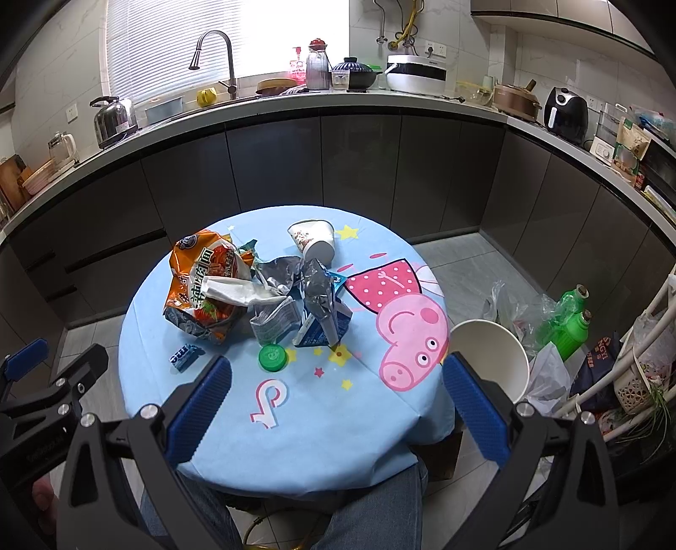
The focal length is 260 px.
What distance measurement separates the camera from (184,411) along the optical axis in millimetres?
67

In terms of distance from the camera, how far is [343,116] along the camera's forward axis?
0.810m

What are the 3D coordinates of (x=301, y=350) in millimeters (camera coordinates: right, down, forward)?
(-49, 88, 328)

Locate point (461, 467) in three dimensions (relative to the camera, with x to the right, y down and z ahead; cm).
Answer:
(39.3, 60.0, 61.3)

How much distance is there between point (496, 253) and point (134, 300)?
65.60 inches

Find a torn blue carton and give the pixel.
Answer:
(342, 321)

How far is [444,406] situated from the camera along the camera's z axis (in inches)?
12.96

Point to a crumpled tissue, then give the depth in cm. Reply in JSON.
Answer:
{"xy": [233, 292], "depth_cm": 31.6}

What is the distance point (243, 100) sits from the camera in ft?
3.008

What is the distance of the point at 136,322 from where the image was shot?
34.6 centimetres

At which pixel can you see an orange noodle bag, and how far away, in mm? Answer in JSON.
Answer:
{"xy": [203, 283], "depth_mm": 304}

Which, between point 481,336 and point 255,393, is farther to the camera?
point 481,336

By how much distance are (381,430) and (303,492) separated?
111 mm

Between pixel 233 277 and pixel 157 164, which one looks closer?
pixel 233 277

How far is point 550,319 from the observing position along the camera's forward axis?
0.675 meters

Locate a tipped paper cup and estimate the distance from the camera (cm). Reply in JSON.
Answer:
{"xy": [314, 241], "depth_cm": 40.6}

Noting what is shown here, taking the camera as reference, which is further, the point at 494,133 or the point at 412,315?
the point at 494,133

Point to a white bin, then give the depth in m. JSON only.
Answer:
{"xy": [492, 353], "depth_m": 0.485}

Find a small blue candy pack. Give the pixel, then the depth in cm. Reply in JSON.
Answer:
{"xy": [185, 356], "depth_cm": 29.9}

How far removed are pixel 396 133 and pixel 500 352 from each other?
878 mm

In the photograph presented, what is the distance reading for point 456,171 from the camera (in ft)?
3.706

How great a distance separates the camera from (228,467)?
21.2 cm

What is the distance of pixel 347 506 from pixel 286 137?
100.1 cm
